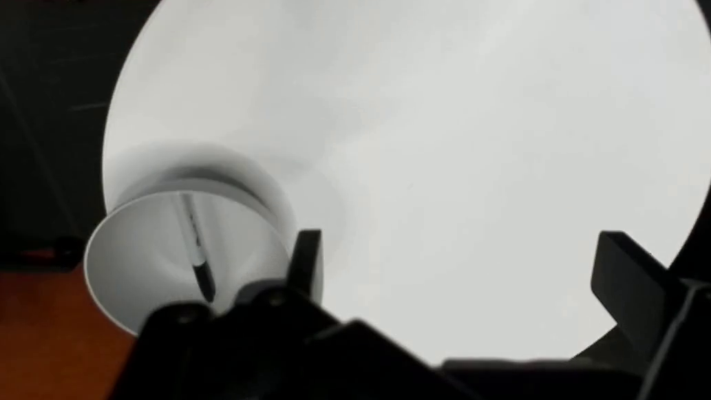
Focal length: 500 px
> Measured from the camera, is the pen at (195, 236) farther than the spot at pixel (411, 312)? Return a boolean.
false
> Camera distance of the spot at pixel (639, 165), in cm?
Approximately 50.5 cm.
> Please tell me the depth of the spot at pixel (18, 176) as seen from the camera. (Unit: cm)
That's 120.7 cm.
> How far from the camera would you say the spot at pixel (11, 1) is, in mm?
I'd estimate 1003 mm.
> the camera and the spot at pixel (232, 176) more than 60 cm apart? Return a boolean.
false
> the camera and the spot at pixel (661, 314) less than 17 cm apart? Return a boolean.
true
